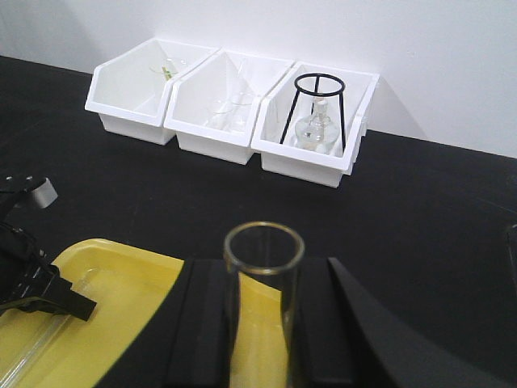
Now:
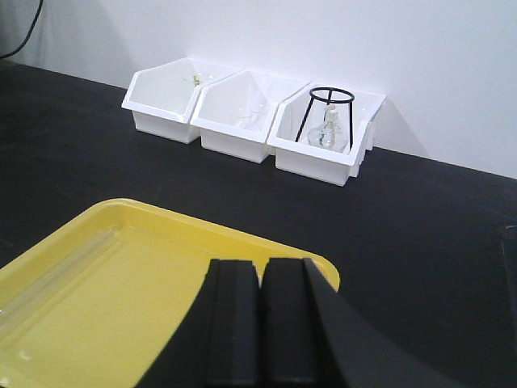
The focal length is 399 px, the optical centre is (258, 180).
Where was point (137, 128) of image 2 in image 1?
[106, 128]
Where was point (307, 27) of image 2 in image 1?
out of view
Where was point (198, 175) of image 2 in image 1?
[178, 187]
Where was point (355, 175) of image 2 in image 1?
[349, 172]
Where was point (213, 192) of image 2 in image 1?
[196, 210]
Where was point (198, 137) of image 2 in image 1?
[174, 137]
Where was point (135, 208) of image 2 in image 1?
[109, 251]
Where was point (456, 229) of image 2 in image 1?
[459, 234]
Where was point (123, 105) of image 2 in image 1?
[87, 107]
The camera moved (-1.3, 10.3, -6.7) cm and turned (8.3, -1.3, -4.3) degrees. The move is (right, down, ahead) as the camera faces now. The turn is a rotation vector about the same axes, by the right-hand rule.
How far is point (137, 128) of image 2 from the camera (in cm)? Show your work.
In image 1: (106, 128)
Lens distortion: small
With the camera's turn undone = (106, 128) rotated by (-8.3, 1.3, 4.3) degrees = (120, 176)
Shift in y = 176 - 128 = 48 px
Pixels from centre = 176 - 180 = -4 px
Depth = (focal length * move down - pixels from centre * move ahead) / shift = (399 * 10.3 - (-4) * (-6.7)) / 48 = (4109.7 - 26.8) / 48 = 4082.9 / 48 = 85.1 cm
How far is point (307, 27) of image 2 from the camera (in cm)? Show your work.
In image 1: out of view, so can't triangulate
Depth: about 81.6 cm
